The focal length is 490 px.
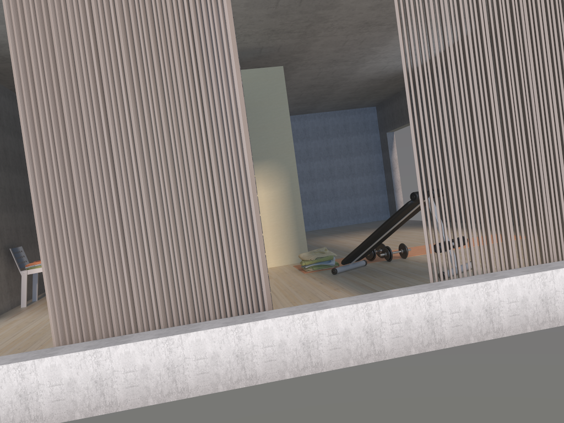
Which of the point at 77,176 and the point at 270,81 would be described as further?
the point at 270,81

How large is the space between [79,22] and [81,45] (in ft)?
0.39

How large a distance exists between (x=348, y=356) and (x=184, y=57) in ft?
5.79

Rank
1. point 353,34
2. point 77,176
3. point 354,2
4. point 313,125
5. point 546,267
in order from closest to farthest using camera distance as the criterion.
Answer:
point 77,176 → point 546,267 → point 354,2 → point 353,34 → point 313,125

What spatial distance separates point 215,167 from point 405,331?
1.31m

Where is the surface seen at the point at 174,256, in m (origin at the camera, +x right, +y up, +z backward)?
(-0.56, -0.24, -2.56)

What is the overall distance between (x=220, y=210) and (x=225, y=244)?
0.18 metres

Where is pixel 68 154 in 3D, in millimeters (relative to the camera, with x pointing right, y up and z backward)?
(-1084, 289, -2475)

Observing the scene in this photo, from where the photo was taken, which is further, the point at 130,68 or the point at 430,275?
the point at 430,275

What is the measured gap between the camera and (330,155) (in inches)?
461

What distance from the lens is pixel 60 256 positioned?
246cm

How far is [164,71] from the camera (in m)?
2.54

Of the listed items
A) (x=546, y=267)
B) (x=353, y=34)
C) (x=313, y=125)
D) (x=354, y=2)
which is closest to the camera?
(x=546, y=267)

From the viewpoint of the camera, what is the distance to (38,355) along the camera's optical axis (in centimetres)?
231

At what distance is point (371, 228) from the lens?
9.90 m

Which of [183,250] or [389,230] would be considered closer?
[183,250]

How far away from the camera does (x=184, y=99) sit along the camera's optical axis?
101 inches

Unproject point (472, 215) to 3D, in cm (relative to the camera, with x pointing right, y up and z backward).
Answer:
(109, -2, -281)

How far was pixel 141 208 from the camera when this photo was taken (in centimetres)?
251

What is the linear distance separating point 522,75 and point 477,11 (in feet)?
1.51

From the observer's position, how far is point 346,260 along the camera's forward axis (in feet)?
16.2

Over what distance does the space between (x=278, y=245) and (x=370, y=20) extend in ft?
9.56

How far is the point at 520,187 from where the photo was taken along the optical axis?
2.89 metres
